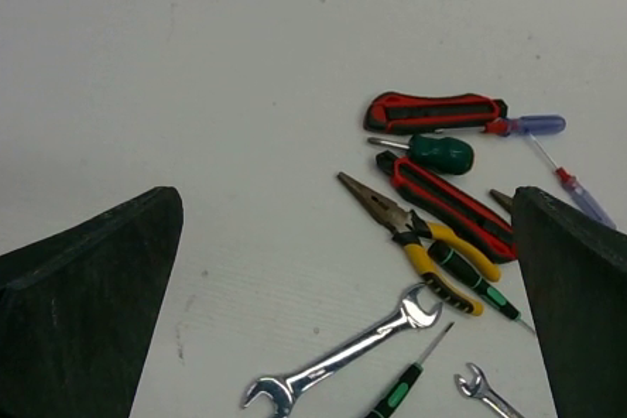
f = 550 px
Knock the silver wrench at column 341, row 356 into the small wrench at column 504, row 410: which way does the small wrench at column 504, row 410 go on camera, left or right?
right
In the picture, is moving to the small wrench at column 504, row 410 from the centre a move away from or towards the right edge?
towards
